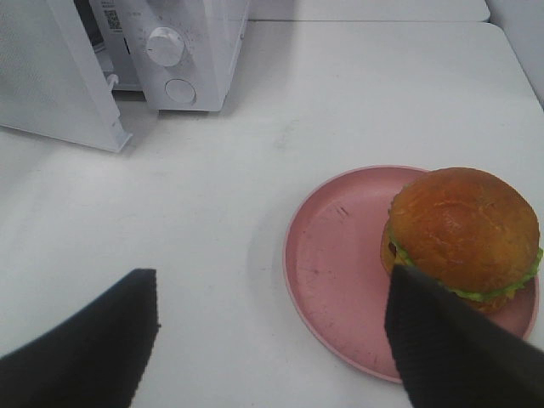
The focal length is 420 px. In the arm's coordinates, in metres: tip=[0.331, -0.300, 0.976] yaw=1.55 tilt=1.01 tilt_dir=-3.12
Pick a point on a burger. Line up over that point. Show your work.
Burger: at (463, 235)
Spot straight below the gripper: below the picture
Offset right in the picture ≈ 0.130 m
Offset up in the picture ≈ 0.105 m
Picture right, in the arm's axes = (cos(yaw), sin(yaw)) = (cos(1.55), sin(1.55)) = (0.021, 1.000)
Picture up, in the arm's axes = (-sin(yaw), cos(yaw)) = (-1.000, 0.021)
Move = offset right × picture right + offset up × picture up = 0.130 × (0.021, 1.000) + 0.105 × (-1.000, 0.021) = (-0.102, 0.132) m
Goal = tip + move = (0.331, -0.300) + (-0.102, 0.132) = (0.229, -0.168) m
Length of the move = √((-0.102)² + 0.132²) = 0.167 m
Lined up before the move (within 0.02 m)? 0.167 ≥ 0.02, so no
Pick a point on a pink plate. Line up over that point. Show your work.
Pink plate: at (340, 272)
Spot straight below the gripper: below the picture
Offset right in the picture ≈ 0.055 m
Offset up in the picture ≈ 0.124 m
Picture right, in the arm's axes = (cos(yaw), sin(yaw)) = (cos(1.55), sin(1.55)) = (0.021, 1.000)
Picture up, in the arm's axes = (-sin(yaw), cos(yaw)) = (-1.000, 0.021)
Move = offset right × picture right + offset up × picture up = 0.055 × (0.021, 1.000) + 0.124 × (-1.000, 0.021) = (-0.123, 0.058) m
Goal = tip + move = (0.331, -0.300) + (-0.123, 0.058) = (0.208, -0.242) m
Length of the move = √((-0.123)² + 0.058²) = 0.136 m
Lined up before the move (within 0.02 m)? 0.136 ≥ 0.02, so no
